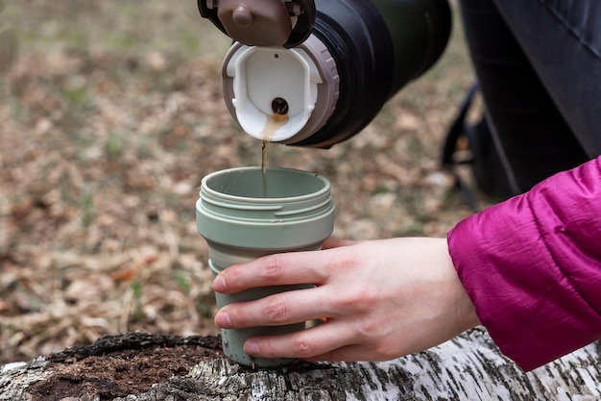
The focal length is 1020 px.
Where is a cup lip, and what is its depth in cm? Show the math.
Position in the image: (261, 199)
Endpoints: (201, 185), (330, 186)
Size in the image = √((330 - 201)² + (186 - 185)²) = 129 px
Actual size ≈ 8.7 cm
Distance = focal length · actual size / size in the image = 1020 · 8.7 / 129 = 68.8 cm
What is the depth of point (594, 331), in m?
0.612
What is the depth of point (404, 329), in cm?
64.8
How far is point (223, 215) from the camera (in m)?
0.671
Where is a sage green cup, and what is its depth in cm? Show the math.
Position in the image: (259, 233)
Endpoints: (238, 362), (273, 169)
Size in the image = √((273 - 238)² + (362 - 169)²) = 196 px
Actual size ≈ 13.0 cm
Distance = focal length · actual size / size in the image = 1020 · 13.0 / 196 = 67.7 cm
